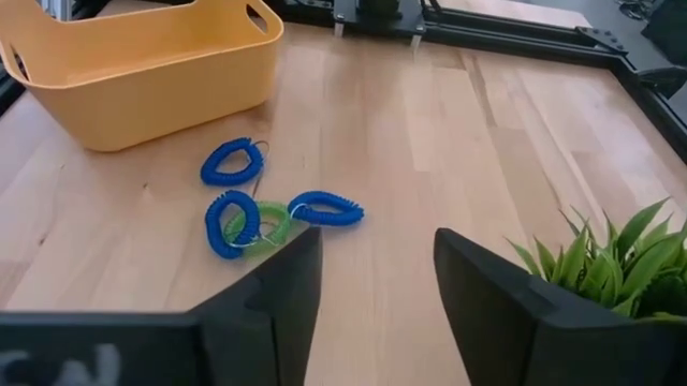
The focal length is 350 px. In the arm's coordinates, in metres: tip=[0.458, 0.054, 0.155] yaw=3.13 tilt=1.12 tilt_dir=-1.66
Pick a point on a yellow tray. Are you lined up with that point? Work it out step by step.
Yellow tray: pixel (140, 74)
Going straight down, the gripper lands at: (323, 383)
Offset right in the image ~ -0.152 m
Offset up in the image ~ 0.173 m
Image right, in the arm's axes = (cos(yaw), sin(yaw)) = (cos(3.13), sin(3.13)) = (-1.000, 0.012)
Image up, in the arm's axes = (-sin(yaw), cos(yaw)) = (-0.012, -1.000)
Move = offset right * image right + offset up * image up = -0.152 * (-1.000, 0.012) + 0.173 * (-0.012, -1.000) = (0.150, -0.175) m
New position = tip + move = (0.458, 0.054) + (0.150, -0.175) = (0.608, -0.121) m
Distance to move = sqrt(0.150**2 + (-0.175)**2) = 0.230 m
Lined up (within 0.02 m)? 0.230 >= 0.02, so no
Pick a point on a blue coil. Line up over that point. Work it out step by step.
Blue coil: pixel (218, 178)
Going straight down, the gripper lands at: (323, 383)
Offset right in the image ~ -0.096 m
Offset up in the image ~ 0.145 m
Image right, in the arm's axes = (cos(yaw), sin(yaw)) = (cos(3.13), sin(3.13)) = (-1.000, 0.012)
Image up, in the arm's axes = (-sin(yaw), cos(yaw)) = (-0.012, -1.000)
Move = offset right * image right + offset up * image up = -0.096 * (-1.000, 0.012) + 0.145 * (-0.012, -1.000) = (0.094, -0.146) m
New position = tip + move = (0.458, 0.054) + (0.094, -0.146) = (0.552, -0.092) m
Distance to move = sqrt(0.094**2 + (-0.146)**2) = 0.174 m
Lined up to begin with (within 0.02 m)? 0.174 >= 0.02, so no
